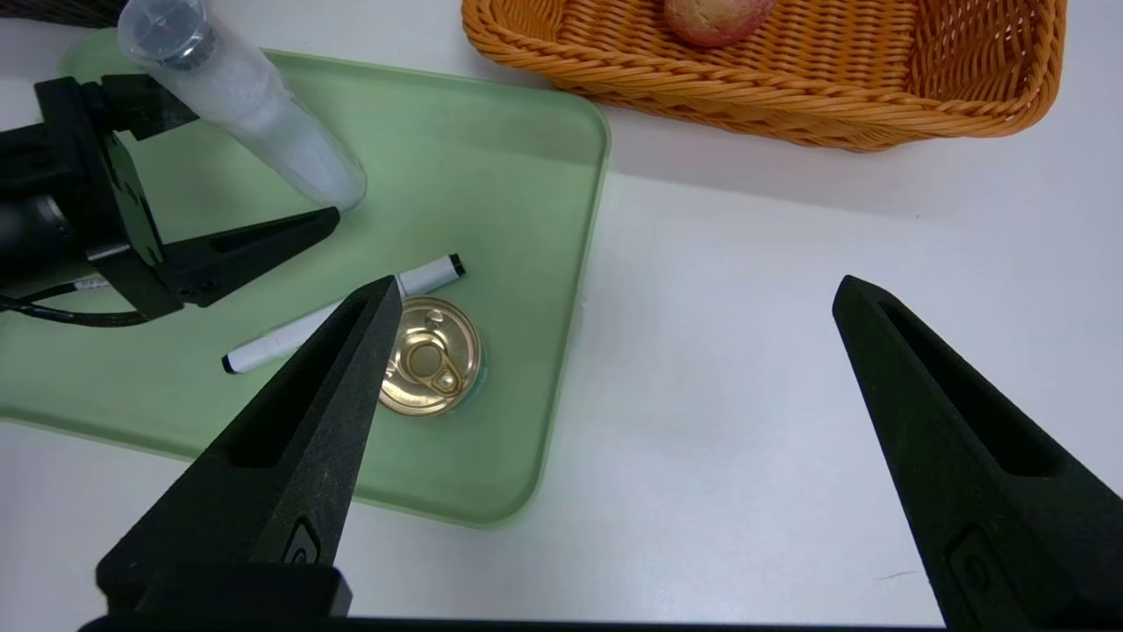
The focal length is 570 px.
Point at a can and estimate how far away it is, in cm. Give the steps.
Location: (434, 367)
Opposite edges: (422, 416), (451, 304)
Apparent size = √((451 - 422)² + (416 - 304)²) = 116 px
True size ≈ 6.2 cm
Depth = focal length × true size / apparent size = 570 × 6.2 / 116 = 30.5 cm
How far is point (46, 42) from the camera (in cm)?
40.9
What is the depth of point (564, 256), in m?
0.351
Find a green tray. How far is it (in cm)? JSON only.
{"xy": [481, 152], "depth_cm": 37.0}
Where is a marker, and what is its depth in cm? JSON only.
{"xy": [439, 273], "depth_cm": 33.7}
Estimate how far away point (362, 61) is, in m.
0.390
